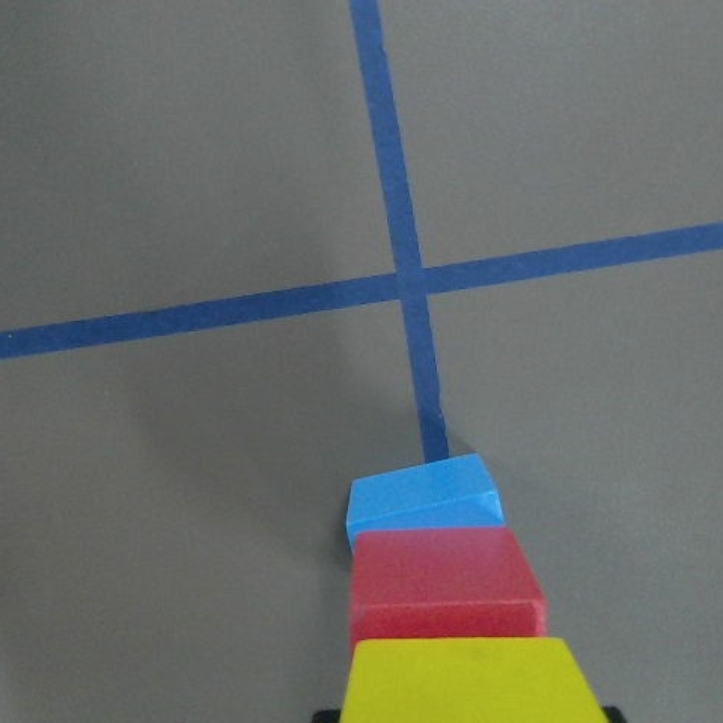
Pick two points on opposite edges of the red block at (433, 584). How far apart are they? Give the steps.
Real size ≈ 4.8 cm
Opposite edges: (351, 590), (535, 578)
Apparent size = sqrt((535 - 351)^2 + (590 - 578)^2) = 184 px
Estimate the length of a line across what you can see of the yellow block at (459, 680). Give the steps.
Real size ≈ 4.8 cm
Opposite edges: (350, 680), (583, 680)
Apparent size = 583 - 350 = 233 px
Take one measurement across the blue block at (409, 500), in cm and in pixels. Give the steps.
Real size ≈ 5.0 cm
Opposite edges: (348, 510), (495, 488)
Apparent size = sqrt((495 - 348)^2 + (510 - 488)^2) = 149 px
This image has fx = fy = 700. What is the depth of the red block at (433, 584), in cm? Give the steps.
Distance = focal length * real size / apparent size = 700 * 4.8 / 184 = 18.3 cm
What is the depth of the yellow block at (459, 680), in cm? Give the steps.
Distance = focal length * real size / apparent size = 700 * 4.8 / 233 = 14.4 cm
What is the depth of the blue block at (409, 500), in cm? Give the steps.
Distance = focal length * real size / apparent size = 700 * 5.0 / 149 = 23.5 cm
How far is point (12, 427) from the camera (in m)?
0.259
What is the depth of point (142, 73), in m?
0.245
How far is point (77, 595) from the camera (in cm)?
26.8
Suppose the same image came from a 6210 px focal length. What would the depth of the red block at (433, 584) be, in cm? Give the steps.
Distance = focal length * real size / apparent size = 6210 * 4.8 / 184 = 162.0 cm
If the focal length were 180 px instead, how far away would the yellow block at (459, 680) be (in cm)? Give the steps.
Distance = focal length * real size / apparent size = 180 * 4.8 / 233 = 3.7 cm
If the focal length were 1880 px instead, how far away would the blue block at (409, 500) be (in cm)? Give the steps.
Distance = focal length * real size / apparent size = 1880 * 5.0 / 149 = 63.1 cm
